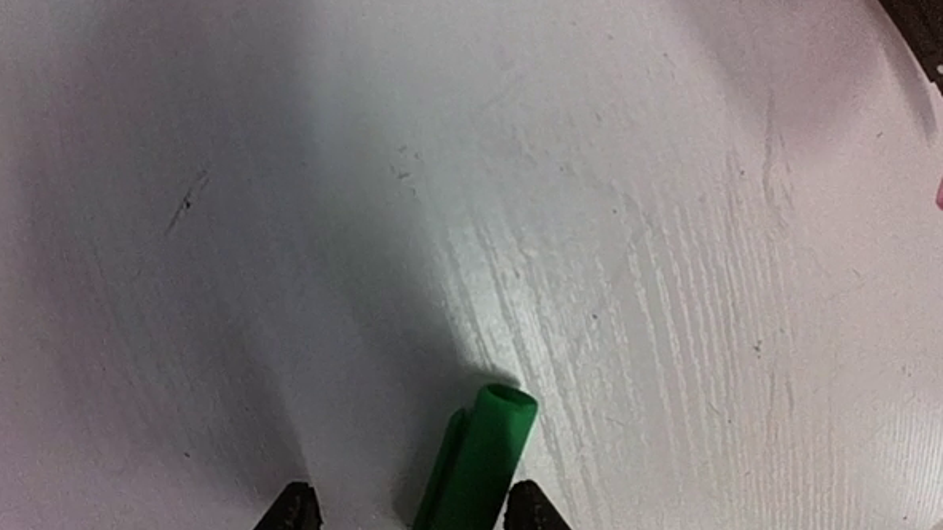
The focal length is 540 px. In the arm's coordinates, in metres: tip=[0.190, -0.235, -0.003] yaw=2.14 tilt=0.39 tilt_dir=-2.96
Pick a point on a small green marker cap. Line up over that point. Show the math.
Small green marker cap: at (487, 436)
Going straight down, the gripper lands at: (419, 496)
Offset right in the picture: about 0.011 m
Offset up in the picture: about 0.014 m
Picture right, in the arm's axes = (cos(yaw), sin(yaw)) = (cos(2.14), sin(2.14)) = (-0.539, 0.842)
Picture up, in the arm's axes = (-sin(yaw), cos(yaw)) = (-0.842, -0.539)
Move = offset right * picture right + offset up * picture up = 0.011 * (-0.539, 0.842) + 0.014 * (-0.842, -0.539) = (-0.018, 0.002) m
New position = tip + move = (0.190, -0.235) + (-0.018, 0.002) = (0.172, -0.233) m
Length of the move = sqrt((-0.018)^2 + 0.002^2) = 0.018 m
Lined up already (within 0.02 m)? 0.018 < 0.02, so yes
